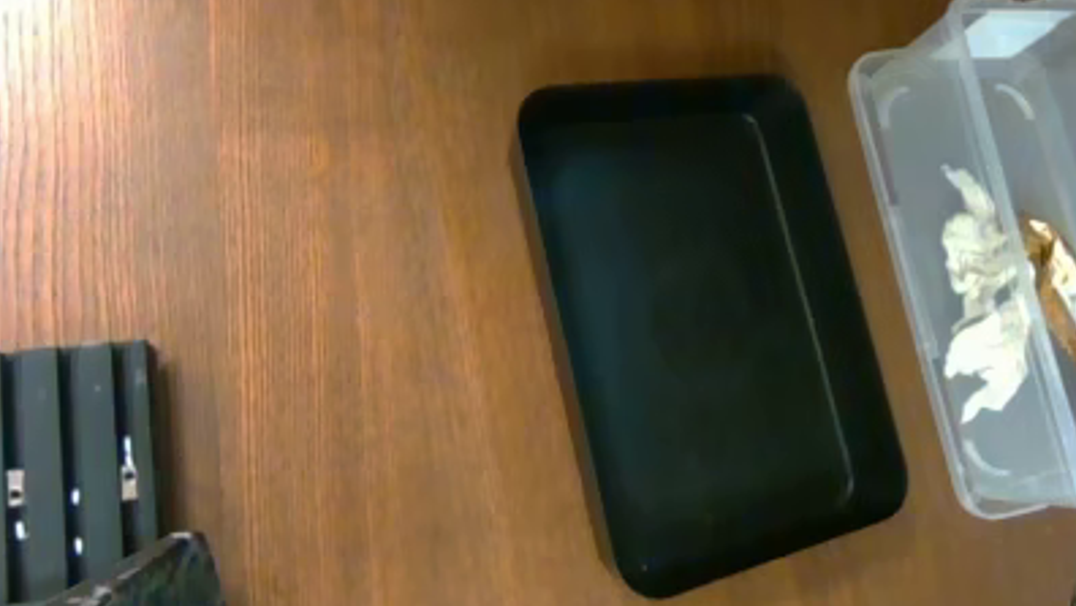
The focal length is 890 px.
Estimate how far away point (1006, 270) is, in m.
0.545
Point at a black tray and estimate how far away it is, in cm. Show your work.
Location: (718, 343)
Opposite edges: (644, 86), (771, 558)
Size in the image = sqrt((771 - 644)**2 + (558 - 86)**2) = 489 px
True size ~ 28.0 cm
Distance from the camera = focal length * true size / size in the image = 890 * 28.0 / 489 = 51.0 cm
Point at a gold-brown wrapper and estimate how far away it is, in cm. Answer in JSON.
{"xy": [1063, 281], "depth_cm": 60.2}
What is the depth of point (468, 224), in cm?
47.3
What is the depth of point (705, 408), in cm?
50.2
